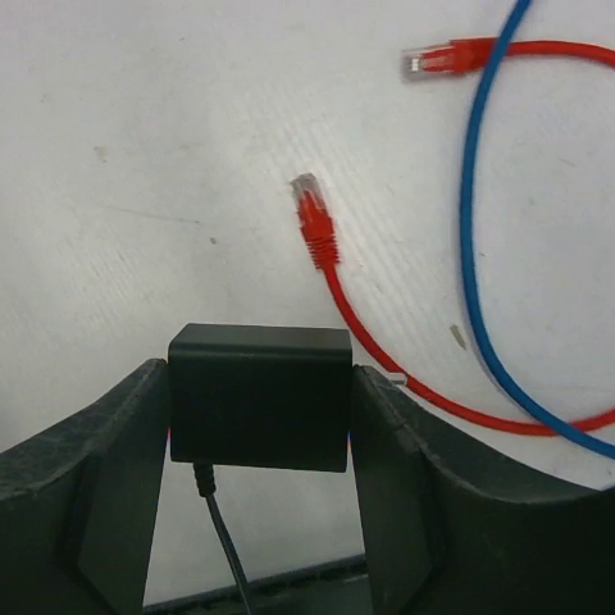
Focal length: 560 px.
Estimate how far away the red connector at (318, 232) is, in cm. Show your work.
True span ~ 4.4 cm
Opposite edges: (305, 175), (327, 268)
Span in pixels = sqrt((327 - 305)**2 + (268 - 175)**2) = 96 px
Distance = focal length * true span / span in pixels = 560 * 4.4 / 96 = 25.7 cm
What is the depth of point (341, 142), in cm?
26.1
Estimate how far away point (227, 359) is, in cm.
14.3
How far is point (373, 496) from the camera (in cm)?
10.6
